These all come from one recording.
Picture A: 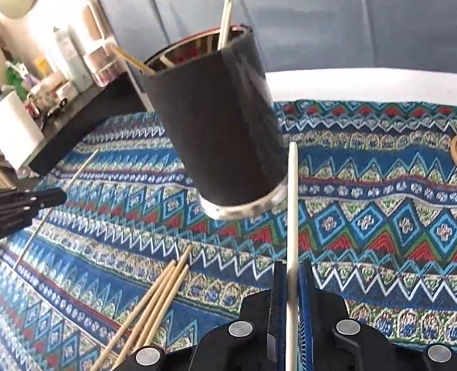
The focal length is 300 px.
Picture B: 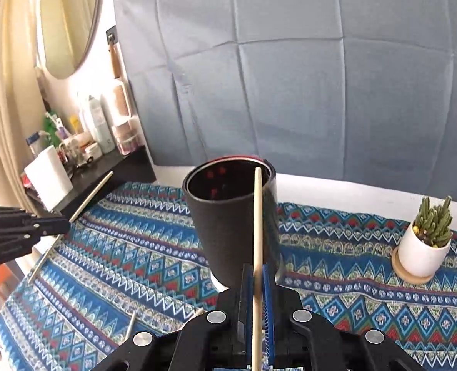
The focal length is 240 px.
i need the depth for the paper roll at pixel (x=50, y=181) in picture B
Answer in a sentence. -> The paper roll at pixel (x=50, y=181) in picture B has a depth from the camera of 52.5 cm.
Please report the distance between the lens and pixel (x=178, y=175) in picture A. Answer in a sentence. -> Pixel (x=178, y=175) in picture A appears at a camera distance of 38.4 cm.
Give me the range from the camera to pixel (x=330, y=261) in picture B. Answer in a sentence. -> Measured from the camera, pixel (x=330, y=261) in picture B is 32.3 cm away.
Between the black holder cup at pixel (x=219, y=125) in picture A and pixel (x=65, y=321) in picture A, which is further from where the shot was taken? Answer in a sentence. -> Of the pair pixel (x=65, y=321) in picture A and the black holder cup at pixel (x=219, y=125) in picture A, the one farther out is pixel (x=65, y=321) in picture A.
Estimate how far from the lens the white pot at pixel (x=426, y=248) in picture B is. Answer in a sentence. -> Judging by eye, the white pot at pixel (x=426, y=248) in picture B is 21.6 cm from the camera.
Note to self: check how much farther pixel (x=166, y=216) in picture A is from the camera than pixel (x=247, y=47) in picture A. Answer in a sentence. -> Subtracting the depth of pixel (x=247, y=47) in picture A from that of pixel (x=166, y=216) in picture A gives 12.2 cm.
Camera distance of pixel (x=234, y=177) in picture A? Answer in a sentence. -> From the lens, pixel (x=234, y=177) in picture A is about 27.3 cm away.
